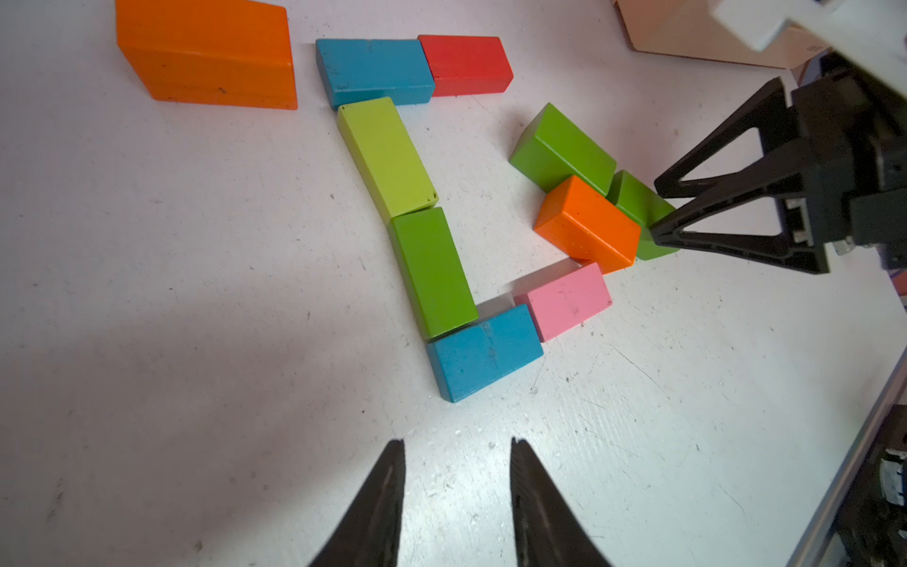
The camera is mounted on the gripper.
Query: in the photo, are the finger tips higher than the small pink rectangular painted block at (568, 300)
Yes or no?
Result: No.
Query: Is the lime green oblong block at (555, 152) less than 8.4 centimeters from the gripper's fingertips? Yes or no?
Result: no
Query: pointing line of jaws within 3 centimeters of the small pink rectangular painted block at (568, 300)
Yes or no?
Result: no
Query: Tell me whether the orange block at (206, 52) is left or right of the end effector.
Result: Hmm, left.
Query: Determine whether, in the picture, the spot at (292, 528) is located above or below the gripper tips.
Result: The spot at (292, 528) appears below the gripper tips in the picture.
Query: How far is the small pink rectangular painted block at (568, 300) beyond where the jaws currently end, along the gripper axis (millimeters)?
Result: 102 millimeters ahead.
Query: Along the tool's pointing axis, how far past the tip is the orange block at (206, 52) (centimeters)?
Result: 9.0 centimeters more.
